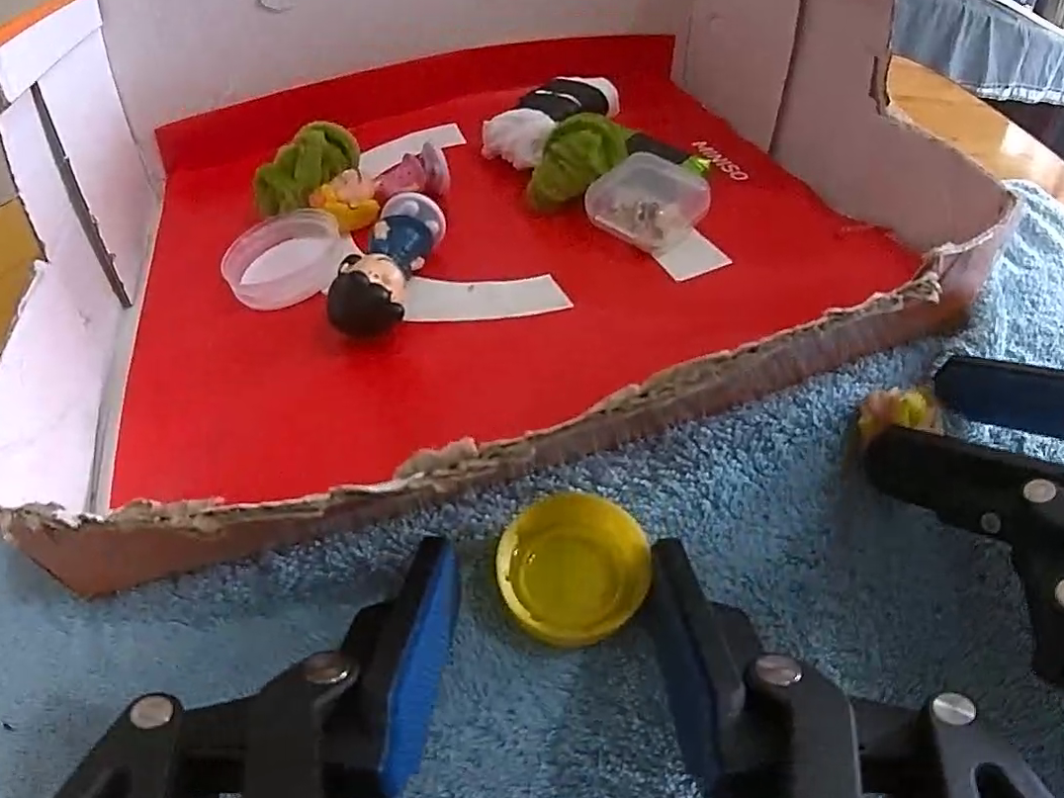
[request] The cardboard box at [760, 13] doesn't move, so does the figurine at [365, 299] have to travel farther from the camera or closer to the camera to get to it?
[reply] Farther.
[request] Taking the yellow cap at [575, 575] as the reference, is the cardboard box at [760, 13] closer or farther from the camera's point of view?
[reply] Farther.
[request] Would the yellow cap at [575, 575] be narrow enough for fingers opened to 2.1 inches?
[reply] Yep.
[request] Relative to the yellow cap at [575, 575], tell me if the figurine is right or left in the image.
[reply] Left.
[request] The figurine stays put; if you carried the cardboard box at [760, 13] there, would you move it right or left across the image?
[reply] Left.
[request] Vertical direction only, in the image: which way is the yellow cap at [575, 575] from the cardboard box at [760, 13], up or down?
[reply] Down.
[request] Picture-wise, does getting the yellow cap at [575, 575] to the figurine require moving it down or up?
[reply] Up.
